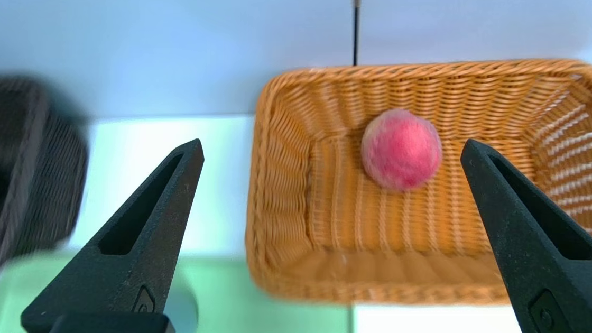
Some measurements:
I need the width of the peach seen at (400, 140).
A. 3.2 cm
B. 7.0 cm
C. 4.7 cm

B

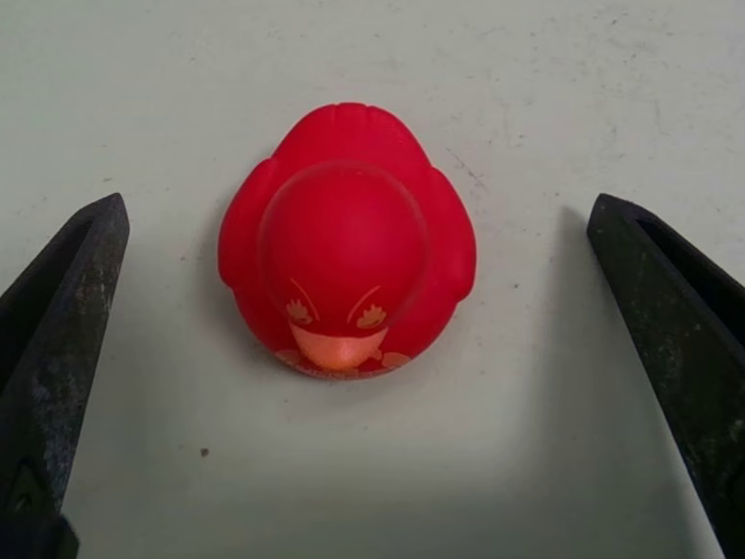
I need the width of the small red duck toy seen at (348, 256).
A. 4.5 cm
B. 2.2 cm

A

